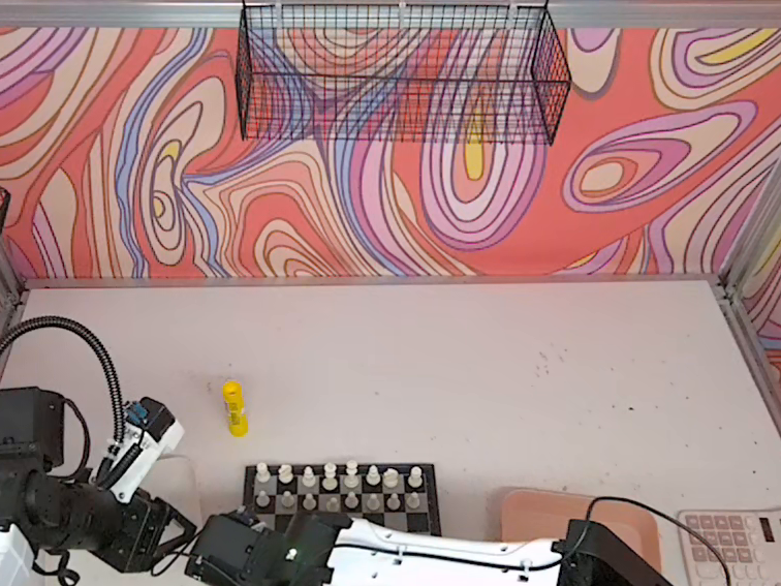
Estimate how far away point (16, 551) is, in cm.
50.8
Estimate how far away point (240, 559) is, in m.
0.654
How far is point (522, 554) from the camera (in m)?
0.530
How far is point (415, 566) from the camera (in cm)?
56.0
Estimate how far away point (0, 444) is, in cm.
59.6
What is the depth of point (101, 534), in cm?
65.5
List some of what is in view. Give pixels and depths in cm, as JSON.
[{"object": "yellow glue stick", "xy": [232, 391], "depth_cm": 98.5}]
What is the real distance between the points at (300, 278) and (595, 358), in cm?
48.9
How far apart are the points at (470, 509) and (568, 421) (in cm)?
21.7
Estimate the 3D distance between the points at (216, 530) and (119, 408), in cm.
13.9
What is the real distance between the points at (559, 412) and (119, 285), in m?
0.737
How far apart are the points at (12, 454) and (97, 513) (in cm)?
9.4
